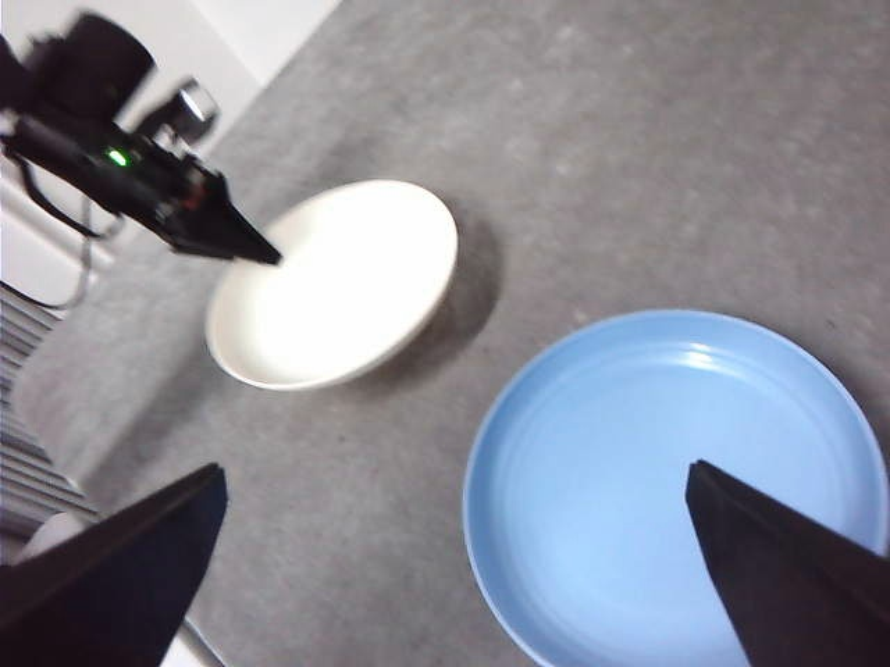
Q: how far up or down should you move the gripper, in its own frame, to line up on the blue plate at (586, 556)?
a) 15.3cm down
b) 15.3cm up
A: a
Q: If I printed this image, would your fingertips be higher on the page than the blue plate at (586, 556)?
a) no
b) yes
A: b
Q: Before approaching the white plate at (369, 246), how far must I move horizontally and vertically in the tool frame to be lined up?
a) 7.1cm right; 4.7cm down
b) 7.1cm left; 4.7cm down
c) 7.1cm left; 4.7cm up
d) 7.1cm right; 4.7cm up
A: b
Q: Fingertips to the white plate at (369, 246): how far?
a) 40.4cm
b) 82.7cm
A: a
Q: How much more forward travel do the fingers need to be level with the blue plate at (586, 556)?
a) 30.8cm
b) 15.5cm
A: b
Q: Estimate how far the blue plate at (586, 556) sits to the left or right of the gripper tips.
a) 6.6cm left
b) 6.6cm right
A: b
